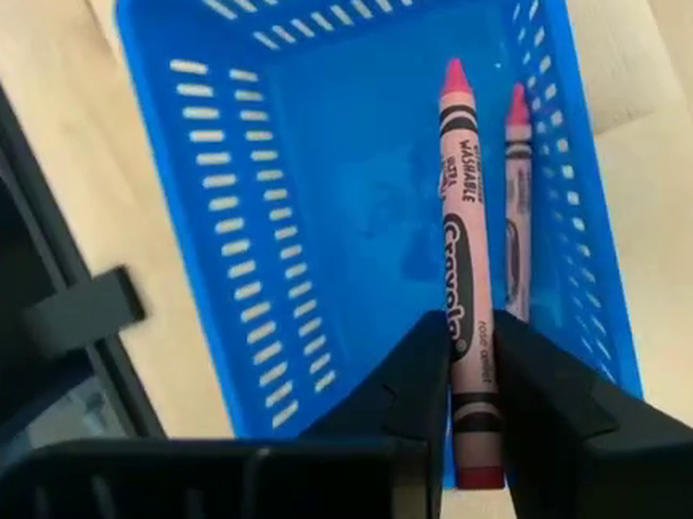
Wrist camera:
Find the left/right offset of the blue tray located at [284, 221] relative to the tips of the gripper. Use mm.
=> 60 mm to the left, more or less.
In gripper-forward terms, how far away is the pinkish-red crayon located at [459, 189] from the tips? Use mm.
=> About 6 mm, forward only.
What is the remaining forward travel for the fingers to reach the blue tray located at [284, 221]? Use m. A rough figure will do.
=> 0.08 m in the pointing direction.
